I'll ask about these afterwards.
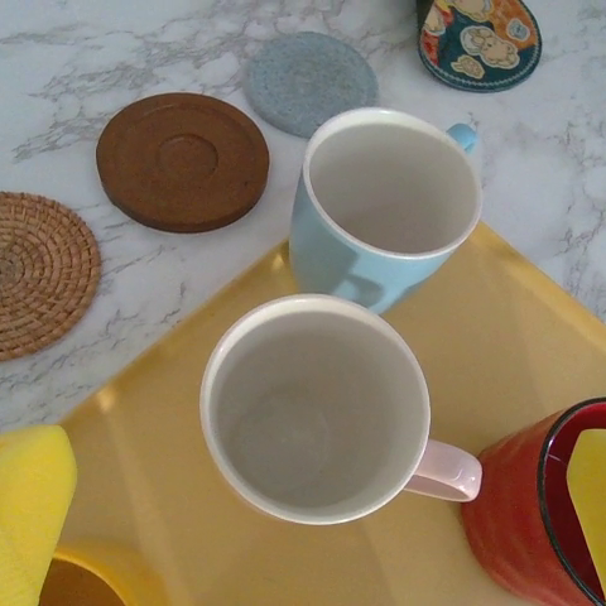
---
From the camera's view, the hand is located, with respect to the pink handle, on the left.
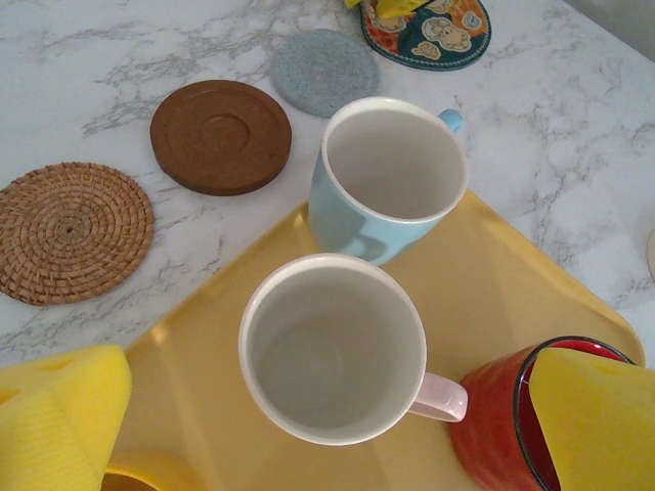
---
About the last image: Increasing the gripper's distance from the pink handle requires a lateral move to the left.
